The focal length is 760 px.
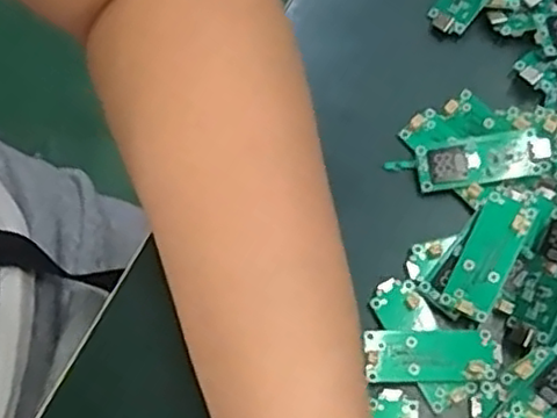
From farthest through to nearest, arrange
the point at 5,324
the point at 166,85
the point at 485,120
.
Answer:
the point at 5,324
the point at 485,120
the point at 166,85

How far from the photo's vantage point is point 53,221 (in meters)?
0.457

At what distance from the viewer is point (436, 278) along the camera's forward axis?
11.41 inches

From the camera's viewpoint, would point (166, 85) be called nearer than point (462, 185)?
Yes

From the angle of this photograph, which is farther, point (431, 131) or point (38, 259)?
point (38, 259)

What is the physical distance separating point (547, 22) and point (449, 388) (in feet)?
0.524

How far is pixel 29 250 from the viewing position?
1.377ft

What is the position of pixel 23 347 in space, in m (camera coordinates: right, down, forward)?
(-0.133, 0.073, 0.401)

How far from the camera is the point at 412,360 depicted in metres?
0.276

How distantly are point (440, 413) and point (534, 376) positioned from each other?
36mm

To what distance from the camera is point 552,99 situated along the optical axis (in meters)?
0.309

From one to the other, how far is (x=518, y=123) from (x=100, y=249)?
0.867 feet

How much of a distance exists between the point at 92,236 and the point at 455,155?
25.1 cm

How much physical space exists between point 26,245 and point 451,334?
0.809 ft

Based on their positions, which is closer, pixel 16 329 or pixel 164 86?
pixel 164 86

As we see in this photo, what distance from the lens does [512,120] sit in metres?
0.309

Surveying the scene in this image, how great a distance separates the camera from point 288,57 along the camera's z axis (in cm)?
27.1

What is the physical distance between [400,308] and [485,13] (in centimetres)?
13.6

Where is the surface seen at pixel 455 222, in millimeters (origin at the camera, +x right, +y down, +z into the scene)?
(72, 5, 307)

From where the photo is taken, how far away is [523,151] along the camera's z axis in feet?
0.982

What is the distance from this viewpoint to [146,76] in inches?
10.18

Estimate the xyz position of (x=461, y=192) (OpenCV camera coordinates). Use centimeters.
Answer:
(7.3, -0.7, 30.3)

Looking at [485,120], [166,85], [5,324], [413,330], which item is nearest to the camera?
[166,85]
